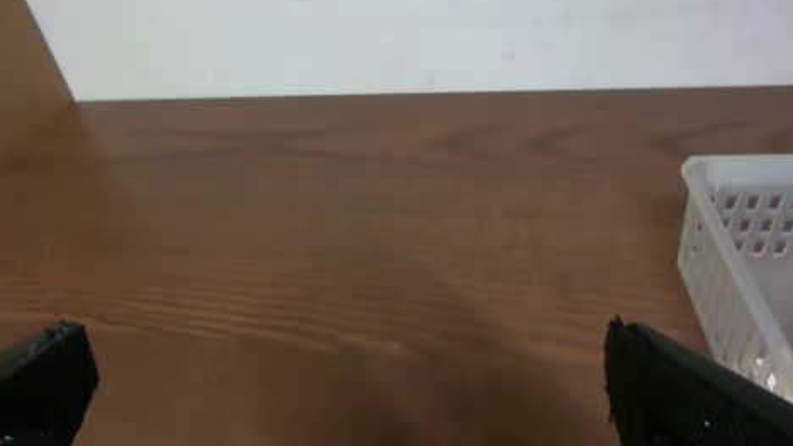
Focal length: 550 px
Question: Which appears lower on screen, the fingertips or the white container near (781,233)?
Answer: the fingertips

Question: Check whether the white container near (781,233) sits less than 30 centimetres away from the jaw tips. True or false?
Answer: false

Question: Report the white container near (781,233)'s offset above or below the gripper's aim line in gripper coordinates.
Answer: 14.3 centimetres down

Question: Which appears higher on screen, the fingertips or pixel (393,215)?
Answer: pixel (393,215)

